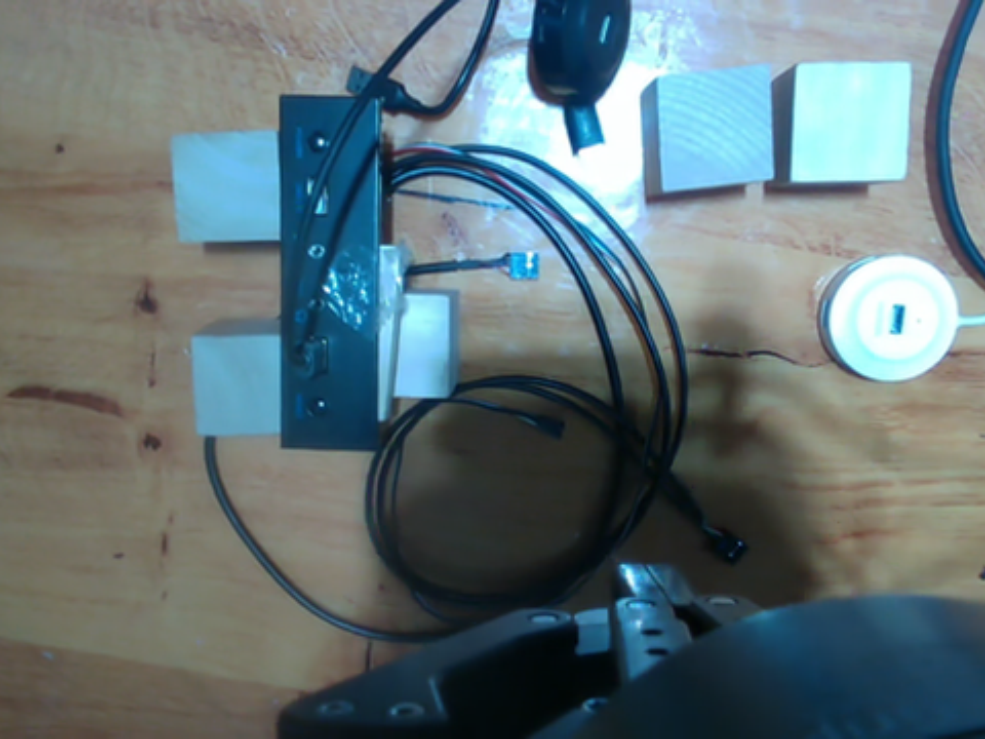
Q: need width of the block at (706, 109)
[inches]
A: About 2.2 inches
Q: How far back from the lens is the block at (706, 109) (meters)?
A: About 0.401 meters
